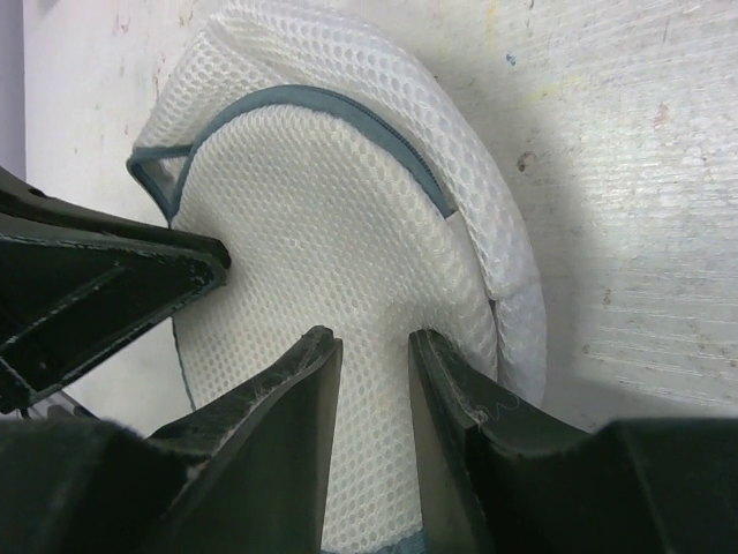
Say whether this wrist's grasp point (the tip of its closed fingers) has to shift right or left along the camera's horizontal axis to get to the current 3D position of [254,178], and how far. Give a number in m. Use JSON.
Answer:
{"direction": "left", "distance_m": 0.041}

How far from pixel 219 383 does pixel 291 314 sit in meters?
0.052

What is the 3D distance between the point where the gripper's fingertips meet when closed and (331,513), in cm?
6.4

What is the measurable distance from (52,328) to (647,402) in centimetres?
19.6

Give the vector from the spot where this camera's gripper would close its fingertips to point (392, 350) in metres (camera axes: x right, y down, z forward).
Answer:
(0.006, 0.005, 0.007)

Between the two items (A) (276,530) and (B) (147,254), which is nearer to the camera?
(A) (276,530)

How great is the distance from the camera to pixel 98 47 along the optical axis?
1.394 feet

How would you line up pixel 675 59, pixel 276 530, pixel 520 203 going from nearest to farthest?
pixel 276 530
pixel 675 59
pixel 520 203

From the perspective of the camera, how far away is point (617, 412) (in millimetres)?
127

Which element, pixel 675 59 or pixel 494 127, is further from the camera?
pixel 494 127

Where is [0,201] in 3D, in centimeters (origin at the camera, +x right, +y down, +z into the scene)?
(-13.8, -2.8, 18.9)

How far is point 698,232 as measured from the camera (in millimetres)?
113

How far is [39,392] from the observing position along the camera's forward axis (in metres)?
0.184

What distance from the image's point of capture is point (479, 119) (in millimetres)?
156

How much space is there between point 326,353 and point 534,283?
5.4 centimetres

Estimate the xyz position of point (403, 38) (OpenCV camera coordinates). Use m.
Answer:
(0.012, -0.085, 0.178)

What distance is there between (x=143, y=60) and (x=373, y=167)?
0.977 ft

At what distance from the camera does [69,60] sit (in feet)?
1.595

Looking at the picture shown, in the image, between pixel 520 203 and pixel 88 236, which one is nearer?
pixel 520 203

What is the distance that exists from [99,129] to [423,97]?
15.59 inches

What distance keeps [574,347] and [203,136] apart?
5.74 inches

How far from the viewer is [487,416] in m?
0.081

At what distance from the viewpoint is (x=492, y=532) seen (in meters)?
0.061

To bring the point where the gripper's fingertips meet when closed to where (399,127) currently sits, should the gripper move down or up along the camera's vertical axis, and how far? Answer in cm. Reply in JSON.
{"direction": "up", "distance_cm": 5.7}

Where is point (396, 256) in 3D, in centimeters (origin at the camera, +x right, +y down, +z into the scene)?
(0.8, -0.6, 14.3)

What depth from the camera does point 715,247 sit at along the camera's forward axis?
0.363ft

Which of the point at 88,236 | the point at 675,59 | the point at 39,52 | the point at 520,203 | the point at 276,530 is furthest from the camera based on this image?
the point at 39,52
